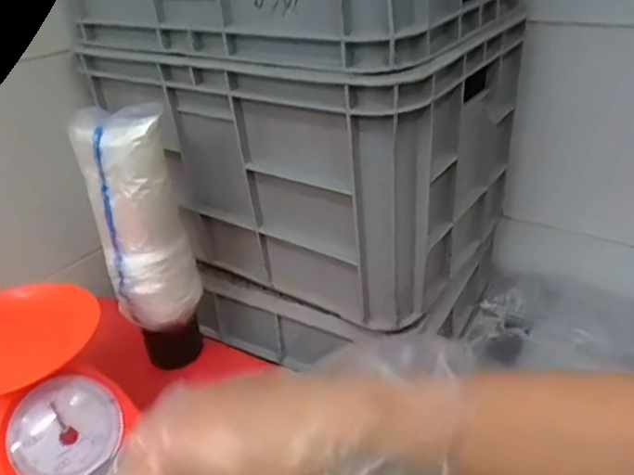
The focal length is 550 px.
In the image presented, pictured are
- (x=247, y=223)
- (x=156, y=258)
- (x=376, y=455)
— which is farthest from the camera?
(x=247, y=223)

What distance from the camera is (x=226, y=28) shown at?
55.7cm

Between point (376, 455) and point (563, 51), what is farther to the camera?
point (563, 51)

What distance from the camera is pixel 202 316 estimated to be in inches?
32.22

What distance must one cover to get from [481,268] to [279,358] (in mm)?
309

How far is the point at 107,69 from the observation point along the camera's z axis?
680mm

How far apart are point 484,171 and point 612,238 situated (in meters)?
0.23

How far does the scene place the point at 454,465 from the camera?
0.27 m

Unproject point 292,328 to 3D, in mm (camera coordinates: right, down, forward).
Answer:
(-31, 119, 708)

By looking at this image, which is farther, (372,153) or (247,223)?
(247,223)

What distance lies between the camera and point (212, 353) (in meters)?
0.71

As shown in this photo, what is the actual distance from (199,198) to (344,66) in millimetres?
293

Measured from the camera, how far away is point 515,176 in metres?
0.75

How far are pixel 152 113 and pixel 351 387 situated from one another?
0.36 m

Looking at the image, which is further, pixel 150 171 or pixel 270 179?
pixel 270 179

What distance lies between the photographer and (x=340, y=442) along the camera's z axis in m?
0.26

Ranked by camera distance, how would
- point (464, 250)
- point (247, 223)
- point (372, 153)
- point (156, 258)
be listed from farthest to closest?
point (464, 250) > point (247, 223) > point (156, 258) > point (372, 153)

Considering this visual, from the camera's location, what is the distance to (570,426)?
0.28 meters

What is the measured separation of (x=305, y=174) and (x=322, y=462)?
0.37 metres

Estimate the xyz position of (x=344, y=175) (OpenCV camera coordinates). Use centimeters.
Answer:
(2.8, -6.1, 54.0)

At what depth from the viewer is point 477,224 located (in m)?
0.74

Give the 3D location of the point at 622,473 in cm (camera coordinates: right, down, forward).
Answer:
(15.3, 11.9, 27.4)

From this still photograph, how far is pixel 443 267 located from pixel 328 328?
6.25 inches
